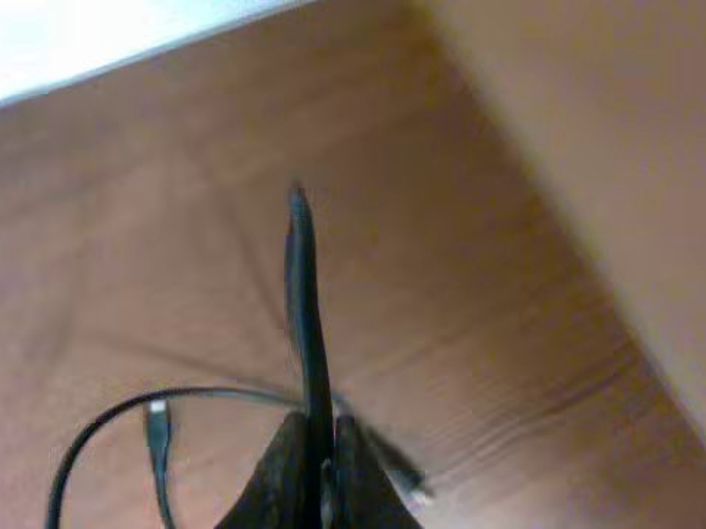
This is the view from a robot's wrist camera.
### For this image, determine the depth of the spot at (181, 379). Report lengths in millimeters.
That's 337mm.

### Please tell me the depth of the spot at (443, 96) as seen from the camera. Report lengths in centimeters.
I'd say 44.8cm.

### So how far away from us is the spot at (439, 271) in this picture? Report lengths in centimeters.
Estimated at 38.9cm.

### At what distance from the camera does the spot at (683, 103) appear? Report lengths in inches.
Roughly 11.4in from the viewpoint.

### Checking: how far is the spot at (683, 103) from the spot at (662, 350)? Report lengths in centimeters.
About 18.7cm.

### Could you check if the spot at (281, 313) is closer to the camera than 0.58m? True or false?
true

